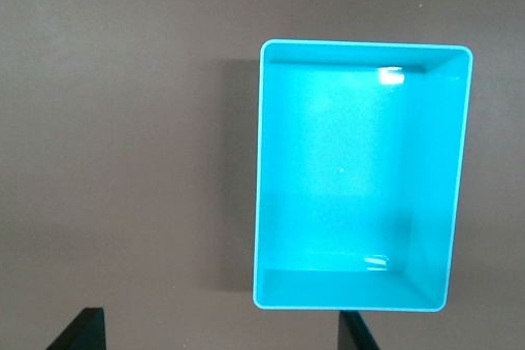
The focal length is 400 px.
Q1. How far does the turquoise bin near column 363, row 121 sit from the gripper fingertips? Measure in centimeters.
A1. 43.4 cm

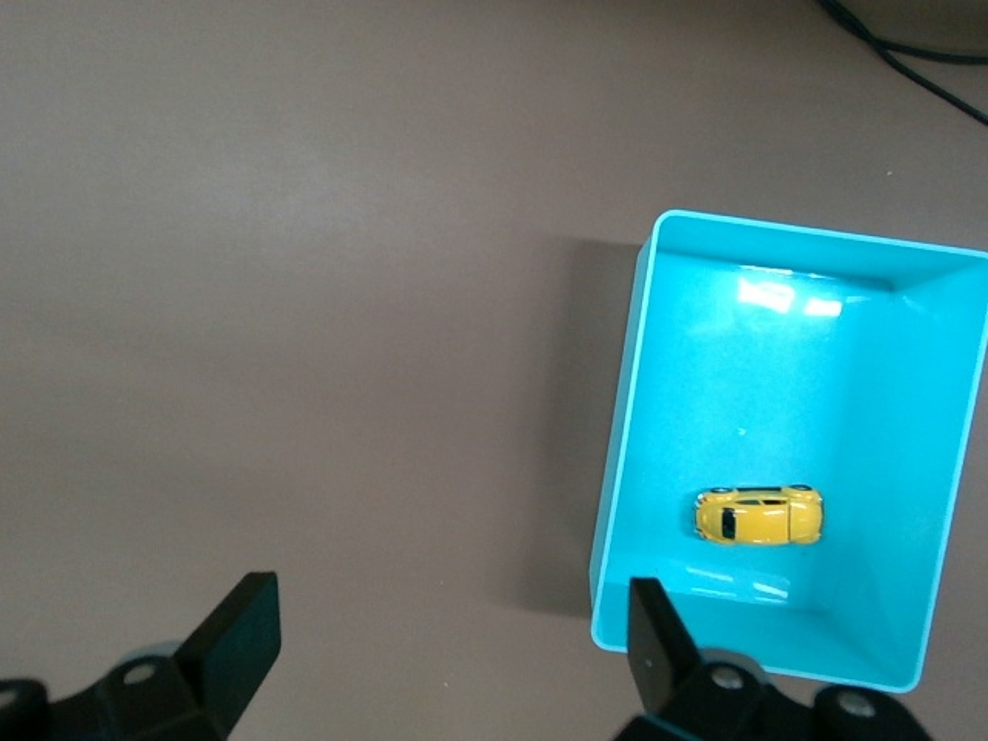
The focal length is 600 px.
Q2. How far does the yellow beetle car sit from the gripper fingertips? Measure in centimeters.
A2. 39.0 cm

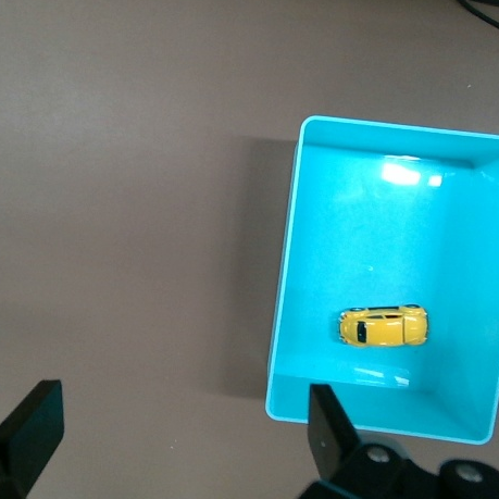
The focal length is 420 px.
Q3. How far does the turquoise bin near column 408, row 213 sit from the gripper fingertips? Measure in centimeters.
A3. 43.3 cm

